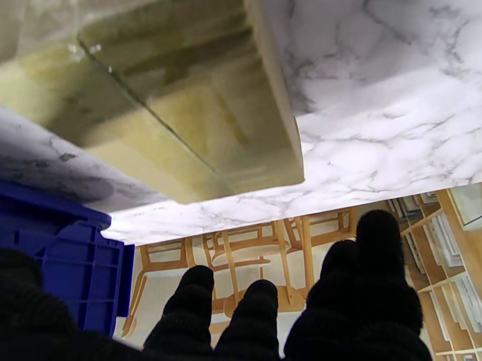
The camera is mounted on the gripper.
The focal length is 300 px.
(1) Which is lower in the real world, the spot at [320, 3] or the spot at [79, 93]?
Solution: The spot at [320, 3].
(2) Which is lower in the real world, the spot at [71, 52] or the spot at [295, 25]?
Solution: The spot at [295, 25].
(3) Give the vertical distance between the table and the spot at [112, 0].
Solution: 3.7 cm.
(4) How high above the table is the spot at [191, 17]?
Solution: 4.5 cm.
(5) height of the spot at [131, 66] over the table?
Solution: 4.5 cm.
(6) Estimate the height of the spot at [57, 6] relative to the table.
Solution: 3.1 cm.
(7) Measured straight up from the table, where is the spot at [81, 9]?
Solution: 3.5 cm.
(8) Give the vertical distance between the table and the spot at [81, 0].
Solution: 3.3 cm.
